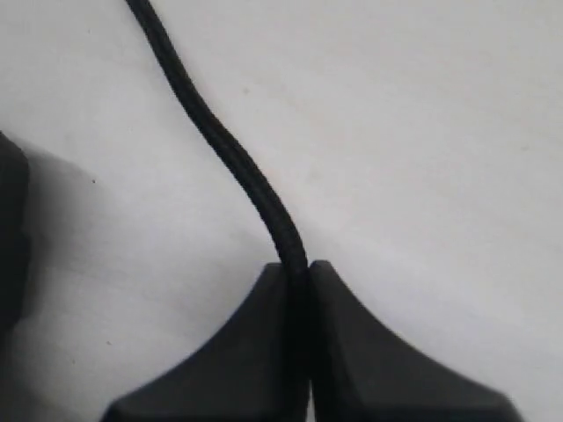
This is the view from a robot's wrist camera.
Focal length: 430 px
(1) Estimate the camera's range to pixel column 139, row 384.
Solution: Somewhere near 14.1 cm.
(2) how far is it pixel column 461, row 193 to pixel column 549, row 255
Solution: I get 3.8 cm.
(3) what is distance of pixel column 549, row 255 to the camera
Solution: 15.6 cm.
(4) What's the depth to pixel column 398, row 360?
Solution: Maybe 6.8 cm.
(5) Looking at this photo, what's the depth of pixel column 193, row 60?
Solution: Looks like 15.7 cm.
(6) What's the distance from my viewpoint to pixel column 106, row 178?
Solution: Roughly 15.0 cm from the viewpoint.
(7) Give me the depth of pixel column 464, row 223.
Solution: Pixel column 464, row 223 sits about 15.5 cm away.
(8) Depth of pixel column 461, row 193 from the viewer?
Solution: 15.6 cm.
